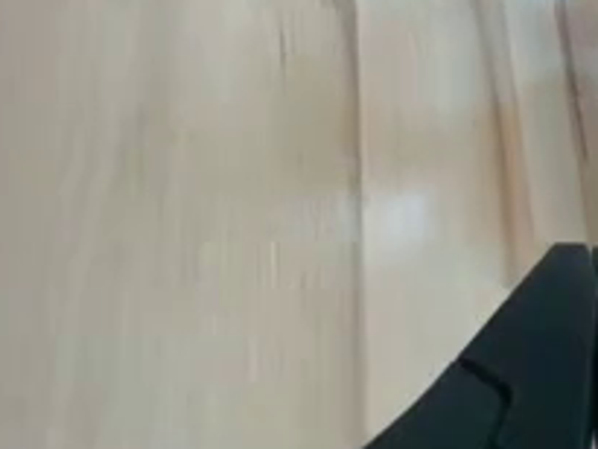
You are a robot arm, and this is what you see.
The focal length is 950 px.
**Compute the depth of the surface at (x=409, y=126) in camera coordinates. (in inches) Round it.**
12

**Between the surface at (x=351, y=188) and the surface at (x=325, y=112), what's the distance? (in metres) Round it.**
0.02

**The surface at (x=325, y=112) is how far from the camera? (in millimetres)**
275

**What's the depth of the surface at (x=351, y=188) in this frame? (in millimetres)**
274

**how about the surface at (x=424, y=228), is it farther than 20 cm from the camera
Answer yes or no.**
yes

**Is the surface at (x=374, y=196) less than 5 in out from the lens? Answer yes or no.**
no

